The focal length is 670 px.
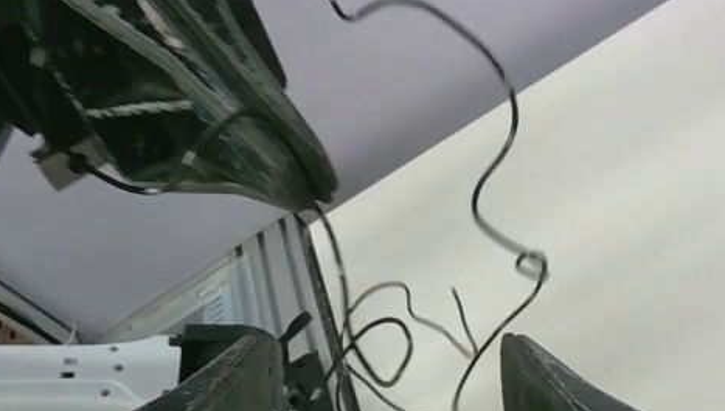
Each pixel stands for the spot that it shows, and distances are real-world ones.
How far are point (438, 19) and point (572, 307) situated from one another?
1.077ft

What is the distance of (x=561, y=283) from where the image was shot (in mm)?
506

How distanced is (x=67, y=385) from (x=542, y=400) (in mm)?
370

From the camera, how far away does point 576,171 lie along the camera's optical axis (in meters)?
0.58

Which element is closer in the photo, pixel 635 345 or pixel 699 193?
pixel 635 345

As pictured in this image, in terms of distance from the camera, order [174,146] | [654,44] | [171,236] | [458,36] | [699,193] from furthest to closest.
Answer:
[171,236], [458,36], [654,44], [699,193], [174,146]

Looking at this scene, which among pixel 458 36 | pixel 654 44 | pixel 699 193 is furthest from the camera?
pixel 458 36

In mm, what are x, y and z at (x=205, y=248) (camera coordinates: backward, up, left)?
(-761, -50, 175)

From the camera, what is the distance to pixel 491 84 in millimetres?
728

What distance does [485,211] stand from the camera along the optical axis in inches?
23.61

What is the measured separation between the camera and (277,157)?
0.14 m

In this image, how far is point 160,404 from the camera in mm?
101

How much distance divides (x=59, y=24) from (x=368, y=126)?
22.37 inches

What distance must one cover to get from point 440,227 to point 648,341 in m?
0.23

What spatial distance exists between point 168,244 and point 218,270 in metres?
0.06

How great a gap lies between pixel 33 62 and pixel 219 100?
73mm

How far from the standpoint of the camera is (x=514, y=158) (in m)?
0.63

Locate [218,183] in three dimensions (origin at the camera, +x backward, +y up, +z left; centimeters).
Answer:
(-16.6, 0.5, 3.5)

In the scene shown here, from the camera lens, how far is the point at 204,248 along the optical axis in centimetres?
76.1

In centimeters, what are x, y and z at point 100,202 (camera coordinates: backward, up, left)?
(-69.8, 0.2, 26.7)

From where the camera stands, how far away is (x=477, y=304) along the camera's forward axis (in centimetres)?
53.5

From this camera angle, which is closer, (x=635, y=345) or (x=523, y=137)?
(x=635, y=345)

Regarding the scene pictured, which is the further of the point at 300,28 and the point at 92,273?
the point at 92,273
